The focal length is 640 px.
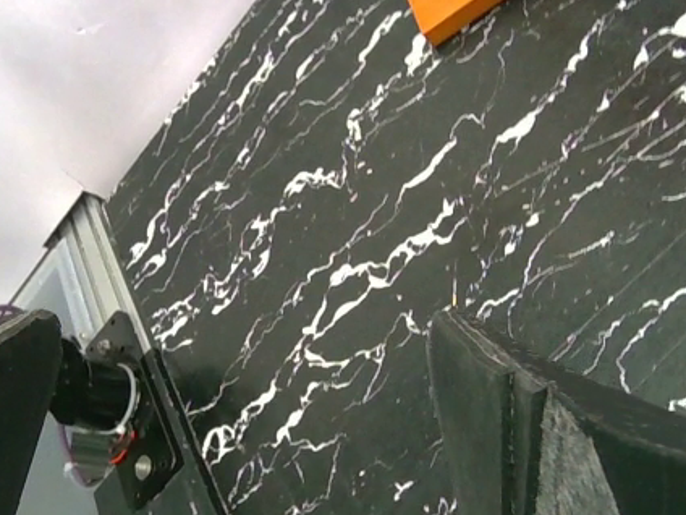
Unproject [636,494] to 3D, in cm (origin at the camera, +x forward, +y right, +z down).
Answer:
(7.2, 3.1, 2.6)

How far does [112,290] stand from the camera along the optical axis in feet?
2.20

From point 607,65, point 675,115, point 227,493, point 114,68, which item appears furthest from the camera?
point 114,68

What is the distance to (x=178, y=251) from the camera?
620mm

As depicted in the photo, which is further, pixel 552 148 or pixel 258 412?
pixel 258 412

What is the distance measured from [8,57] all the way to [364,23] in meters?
0.37

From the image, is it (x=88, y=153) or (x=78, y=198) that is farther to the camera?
(x=78, y=198)

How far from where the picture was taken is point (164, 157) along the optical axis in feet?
2.29

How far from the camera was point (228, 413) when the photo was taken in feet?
1.66

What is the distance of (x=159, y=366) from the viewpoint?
0.58 metres

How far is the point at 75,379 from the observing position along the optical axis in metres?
0.50

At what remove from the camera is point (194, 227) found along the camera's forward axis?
61.9 cm

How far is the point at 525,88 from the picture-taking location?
0.44 m

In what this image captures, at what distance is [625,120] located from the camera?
394 mm

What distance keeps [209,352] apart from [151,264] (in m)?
0.15

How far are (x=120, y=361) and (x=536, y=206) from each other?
400mm

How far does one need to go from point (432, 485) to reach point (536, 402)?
0.31m

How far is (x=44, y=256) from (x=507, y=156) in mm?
619

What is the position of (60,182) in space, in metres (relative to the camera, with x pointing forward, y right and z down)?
(0.746, -0.345, -0.092)

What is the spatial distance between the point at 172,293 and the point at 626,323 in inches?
15.85

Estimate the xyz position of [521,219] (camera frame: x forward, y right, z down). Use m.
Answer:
(0.413, 0.111, -0.024)

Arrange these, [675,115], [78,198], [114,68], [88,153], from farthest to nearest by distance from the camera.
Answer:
[78,198], [88,153], [114,68], [675,115]

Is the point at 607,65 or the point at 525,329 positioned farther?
the point at 607,65
